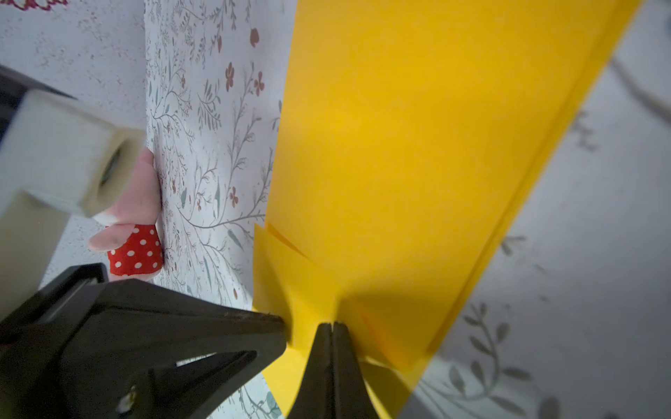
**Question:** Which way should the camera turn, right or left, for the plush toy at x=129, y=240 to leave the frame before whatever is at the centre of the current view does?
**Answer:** right

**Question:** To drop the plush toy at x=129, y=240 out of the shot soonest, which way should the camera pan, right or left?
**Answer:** right

